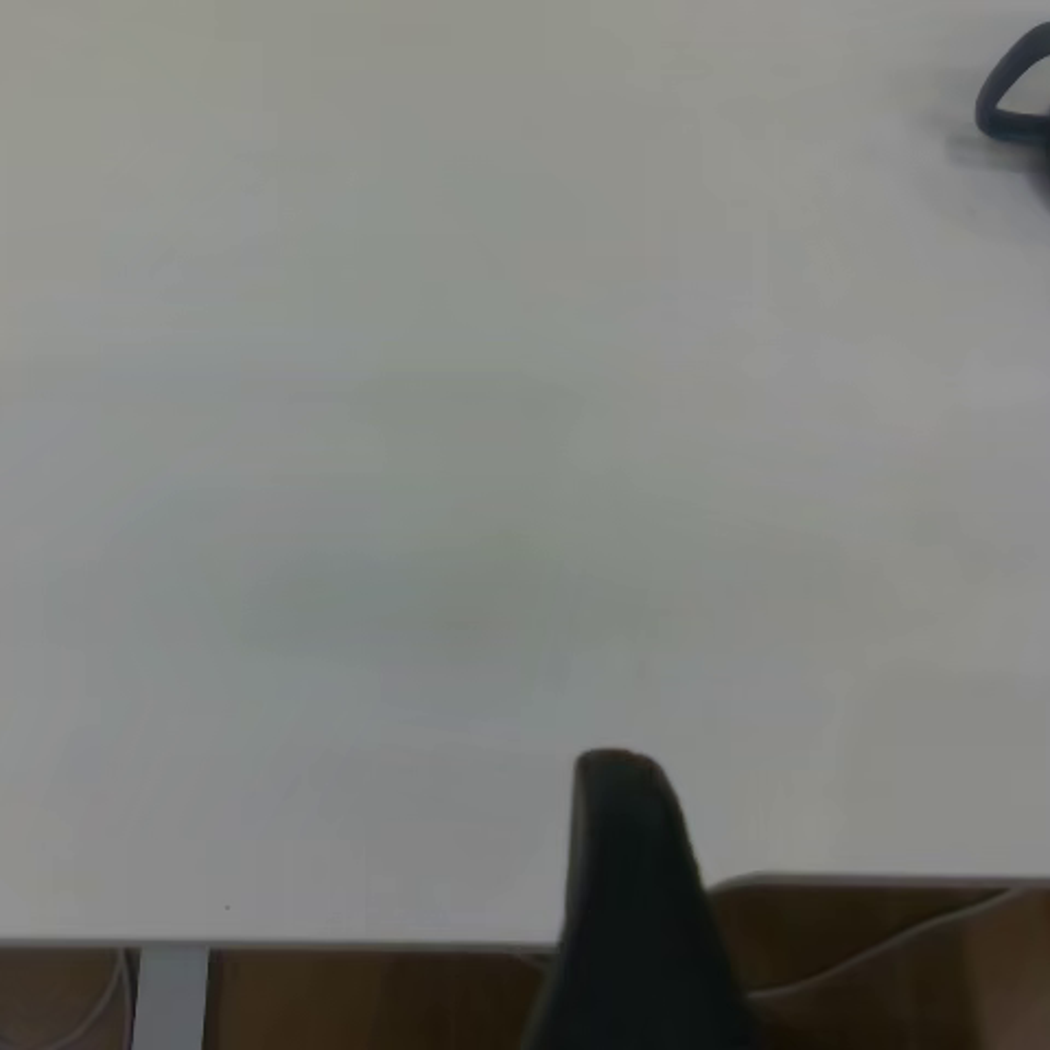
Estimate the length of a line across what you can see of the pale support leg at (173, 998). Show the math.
Physical size ≈ 6.2 cm
Edge pixels: (138, 996), (205, 1000)
Apparent size = √((205 − 138)² + (1000 − 996)²) = 67 px
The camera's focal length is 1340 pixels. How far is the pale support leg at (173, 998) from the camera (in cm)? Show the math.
Distance = focal length × physical size ÷ apparent size = 1340 × 6.2 ÷ 67 = 124.0 cm
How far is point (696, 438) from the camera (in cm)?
52.8
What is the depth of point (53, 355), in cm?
54.9
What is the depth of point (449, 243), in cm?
57.1
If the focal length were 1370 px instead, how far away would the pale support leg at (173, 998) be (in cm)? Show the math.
Distance = focal length × physical size ÷ apparent size = 1370 × 6.2 ÷ 67 = 126.8 cm
